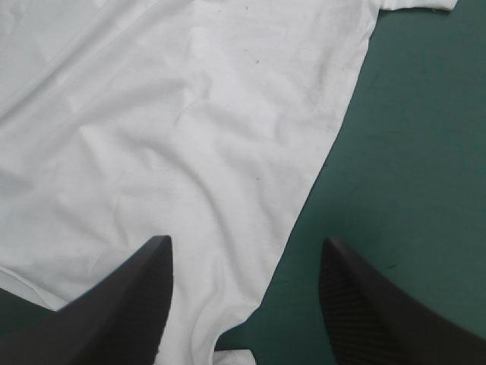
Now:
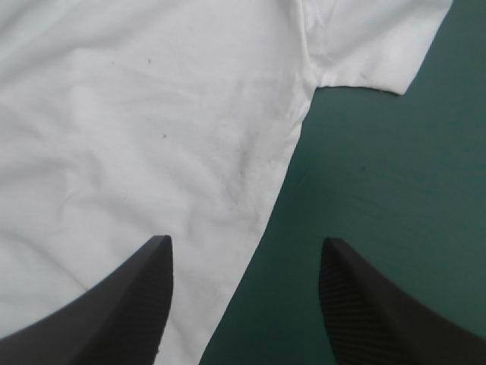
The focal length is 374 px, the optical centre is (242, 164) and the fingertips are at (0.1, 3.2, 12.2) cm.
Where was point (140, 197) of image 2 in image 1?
[239, 108]
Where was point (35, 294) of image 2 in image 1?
[155, 187]
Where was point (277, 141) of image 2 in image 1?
[349, 51]
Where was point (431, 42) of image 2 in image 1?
out of view
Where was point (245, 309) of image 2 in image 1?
[326, 193]
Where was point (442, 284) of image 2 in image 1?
out of view
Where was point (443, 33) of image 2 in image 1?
out of view
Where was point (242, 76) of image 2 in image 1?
[319, 9]
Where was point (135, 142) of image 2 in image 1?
[235, 67]
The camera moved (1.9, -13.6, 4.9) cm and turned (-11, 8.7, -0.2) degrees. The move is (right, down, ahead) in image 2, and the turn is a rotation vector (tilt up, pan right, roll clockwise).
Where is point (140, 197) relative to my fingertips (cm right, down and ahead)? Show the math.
In image 1: (239, 108)
Lens distortion: small
With the camera's turn undone = (239, 108) rotated by (11, -8.7, 0.2) degrees = (180, 30)
Parallax in y = 30 - 197 = -167 px
Pixels from centre = 30 - 164 = -134 px
Depth = (focal length * move down - pixels from centre * move ahead) / parallax = (374 * (-13.6) - (-134) * 4.9) / (-167) = (-5086.4 - (-656.6)) / (-167) = -4429.8 / (-167) = 26.5 cm
Right of the camera = (x - centre x) * depth / focal length = (140 - 242) * 26.5 / 374 = -7.2 cm
Down from the camera = (y - centre y) * depth / focal length = (197 - 164) * 26.5 / 374 = 2.3 cm
From the fingertips = (right, down, depth) - fingertips = (-7.2, 2.3, 26.5) - (0.1, 3.2, 12.2) = (-7.3, -0.9, 14.3) cm
If I closed now, would that point be between the fingertips? no
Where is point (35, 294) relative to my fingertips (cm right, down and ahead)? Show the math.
In image 1: (155, 187)
Lens distortion: small
With the camera's turn undone = (155, 187) rotated by (11, -8.7, 0.2) degrees = (91, 114)
Parallax in y = 114 - 294 = -180 px
Pixels from centre = 114 - 164 = -50 px
Depth = (focal length * move down - pixels from centre * move ahead) / parallax = (374 * (-13.6) - (-50) * 4.9) / (-180) = (-5086.4 - (-245)) / (-180) = -4841.4 / (-180) = 26.9 cm
Right of the camera ~ -14.7 cm
Down from the camera ~ 9.2 cm
From the fingertips = (right, down, depth) - fingertips = (-14.7, 9.2, 26.9) - (0.1, 3.2, 12.2) = (-14.8, 6.0, 14.7) cm
If I closed now, would that point be between the fingertips? no
